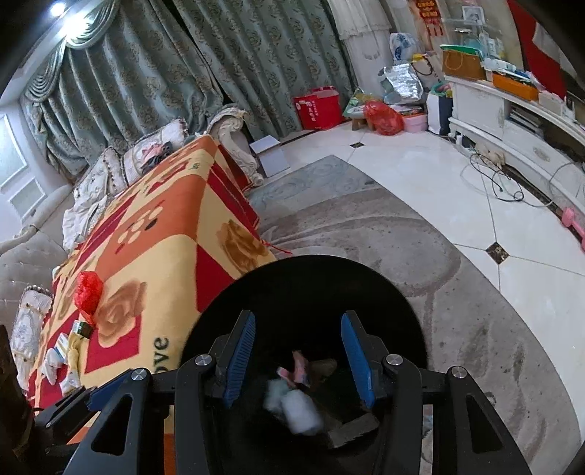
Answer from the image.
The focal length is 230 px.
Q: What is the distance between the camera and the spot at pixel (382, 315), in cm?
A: 17.4 cm
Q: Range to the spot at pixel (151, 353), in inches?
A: 6.9 in
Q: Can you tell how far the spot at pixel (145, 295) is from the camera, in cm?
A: 23.9 cm
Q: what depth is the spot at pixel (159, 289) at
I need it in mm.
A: 236 mm
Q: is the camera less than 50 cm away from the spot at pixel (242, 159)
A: no
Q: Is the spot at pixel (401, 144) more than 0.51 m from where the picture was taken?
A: yes
